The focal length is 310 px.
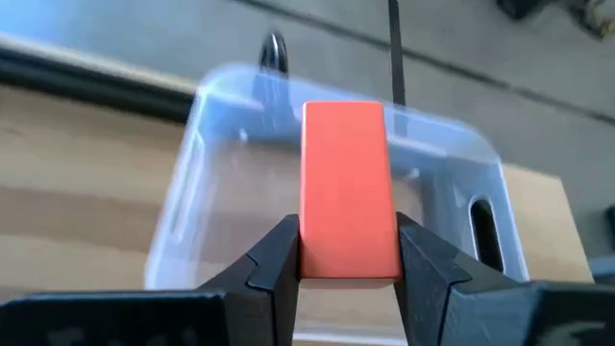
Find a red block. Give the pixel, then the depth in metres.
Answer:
[348,192], 0.099 metres

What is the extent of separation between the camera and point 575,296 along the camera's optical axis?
0.119ft

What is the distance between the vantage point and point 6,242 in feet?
0.584

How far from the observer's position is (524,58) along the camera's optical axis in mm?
2222

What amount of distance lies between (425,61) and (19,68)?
193.2 cm

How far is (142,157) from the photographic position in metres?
0.223

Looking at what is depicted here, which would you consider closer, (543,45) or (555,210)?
(555,210)

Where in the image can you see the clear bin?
[432, 140]

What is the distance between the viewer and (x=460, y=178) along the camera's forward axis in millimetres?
251

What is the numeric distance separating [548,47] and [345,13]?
1.740m

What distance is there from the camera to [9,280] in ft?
0.562

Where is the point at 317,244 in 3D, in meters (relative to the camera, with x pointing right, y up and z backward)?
(0.001, -0.021, -0.091)

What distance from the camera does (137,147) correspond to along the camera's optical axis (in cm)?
22.5

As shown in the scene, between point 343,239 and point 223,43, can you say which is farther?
point 223,43

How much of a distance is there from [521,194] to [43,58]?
0.432m

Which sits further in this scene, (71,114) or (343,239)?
(71,114)

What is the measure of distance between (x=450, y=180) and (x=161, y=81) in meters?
0.244

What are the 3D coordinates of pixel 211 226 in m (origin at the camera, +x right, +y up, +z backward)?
(-0.071, -0.037, -0.218)

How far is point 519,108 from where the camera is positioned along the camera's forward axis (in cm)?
191.8
